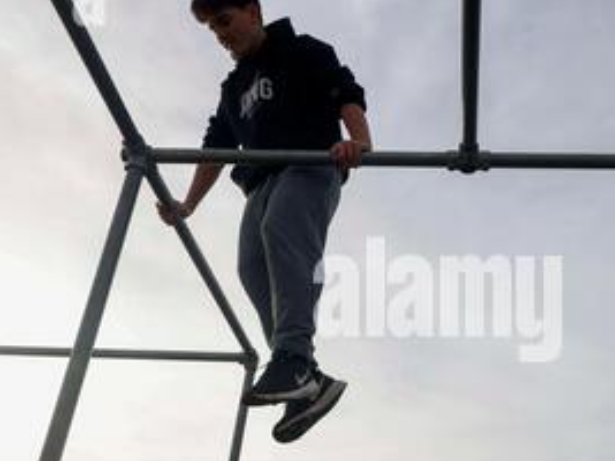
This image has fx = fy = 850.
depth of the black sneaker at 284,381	266 cm.
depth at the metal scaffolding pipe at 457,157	271 cm.
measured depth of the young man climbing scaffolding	285 cm.
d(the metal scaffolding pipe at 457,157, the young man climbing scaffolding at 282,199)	61 cm.
